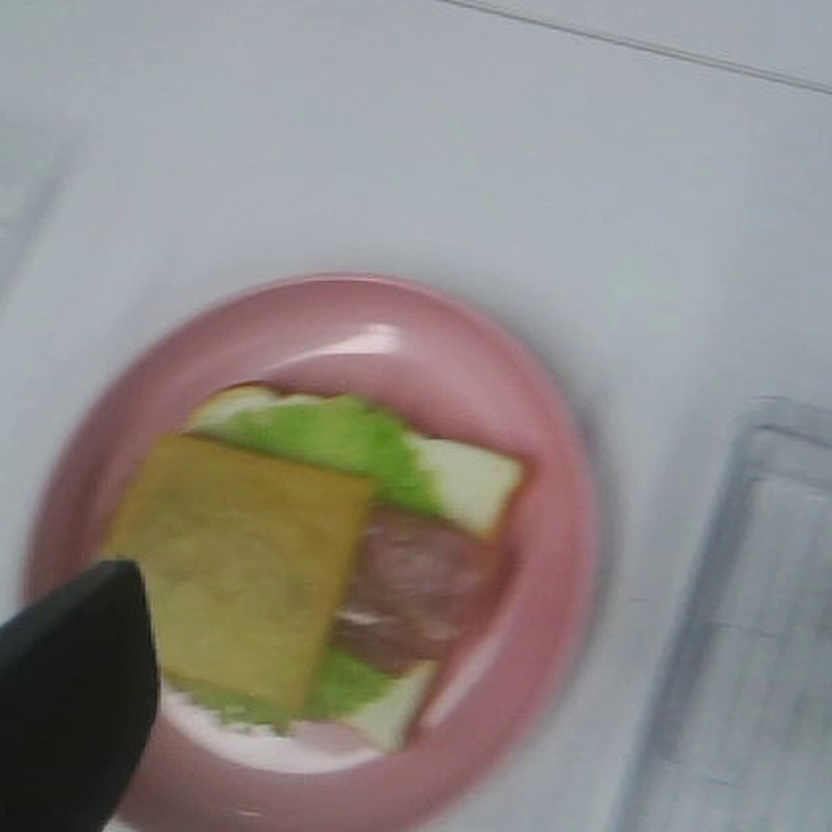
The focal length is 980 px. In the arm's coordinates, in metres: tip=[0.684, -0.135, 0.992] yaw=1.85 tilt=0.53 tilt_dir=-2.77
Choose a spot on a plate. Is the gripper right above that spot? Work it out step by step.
Plate: pixel (220, 795)
Going straight down, the gripper lands at: (543, 551)
Error right in the image ≈ -0.114 m
Error up in the image ≈ -0.084 m
Image right, in the arm's axes = (cos(yaw), sin(yaw)) = (cos(1.85), sin(1.85)) = (-0.276, 0.961)
Image up, in the arm's axes = (-sin(yaw), cos(yaw)) = (-0.961, -0.276)
Move = error right · image right + error up · image up = -0.114 · (-0.276, 0.961) + (-0.084) · (-0.961, -0.276) = (0.112, -0.086) m
Target = tip + move = (0.684, -0.135) + (0.112, -0.086) = (0.796, -0.221) m
Length of the move = √(0.112² + (-0.086)²) = 0.141 m
Lined up (within 0.02 m)? 0.141 ≥ 0.02, so no
